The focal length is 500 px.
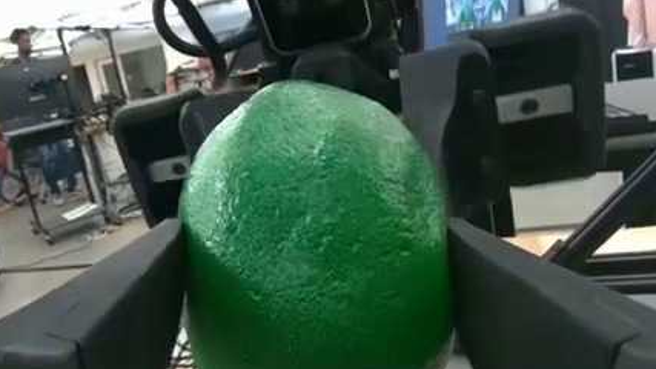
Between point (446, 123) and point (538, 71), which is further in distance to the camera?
point (538, 71)

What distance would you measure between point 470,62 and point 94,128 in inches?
167.13

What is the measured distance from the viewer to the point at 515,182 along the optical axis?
20.1cm

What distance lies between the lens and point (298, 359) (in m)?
0.092

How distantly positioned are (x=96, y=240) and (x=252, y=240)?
386.9 centimetres

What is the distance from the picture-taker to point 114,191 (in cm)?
391.4

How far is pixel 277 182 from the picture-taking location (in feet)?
0.317

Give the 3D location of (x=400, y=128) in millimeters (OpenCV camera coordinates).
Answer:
(15, -12, 108)

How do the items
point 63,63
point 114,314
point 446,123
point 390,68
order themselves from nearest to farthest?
point 114,314
point 446,123
point 390,68
point 63,63

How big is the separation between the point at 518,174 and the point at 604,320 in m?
0.138

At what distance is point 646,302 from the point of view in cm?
51.8

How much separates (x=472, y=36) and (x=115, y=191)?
4147mm

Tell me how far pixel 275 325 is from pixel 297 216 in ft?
0.066

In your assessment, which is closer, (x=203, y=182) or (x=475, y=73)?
(x=203, y=182)

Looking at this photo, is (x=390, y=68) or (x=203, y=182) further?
(x=390, y=68)

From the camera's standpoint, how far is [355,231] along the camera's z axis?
3.70 inches

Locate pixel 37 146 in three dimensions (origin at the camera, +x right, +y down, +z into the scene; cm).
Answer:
(-234.6, -29.8, 375.4)

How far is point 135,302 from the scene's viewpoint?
0.240ft

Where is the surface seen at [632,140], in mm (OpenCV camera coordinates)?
(470, -70, 828)

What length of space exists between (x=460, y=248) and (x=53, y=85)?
4.229 meters

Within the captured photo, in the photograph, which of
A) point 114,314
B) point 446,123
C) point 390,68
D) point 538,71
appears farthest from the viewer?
point 390,68

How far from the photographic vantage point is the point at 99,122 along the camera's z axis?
3916mm

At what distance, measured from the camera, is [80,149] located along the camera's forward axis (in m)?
3.829
